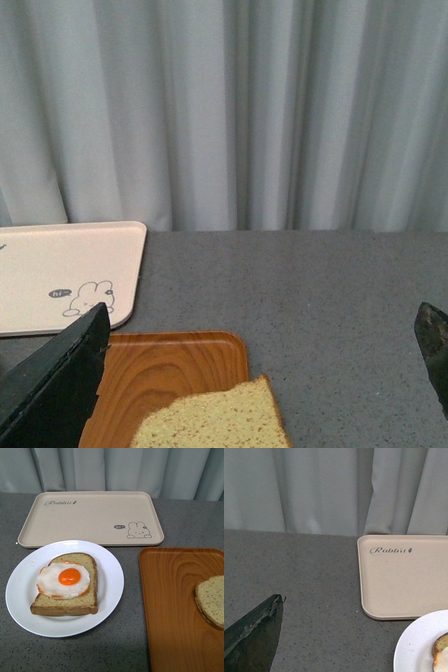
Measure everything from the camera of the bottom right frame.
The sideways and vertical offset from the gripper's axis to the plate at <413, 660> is 52 millimeters to the right and 247 millimeters down.
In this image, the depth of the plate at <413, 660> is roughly 375 millimeters.
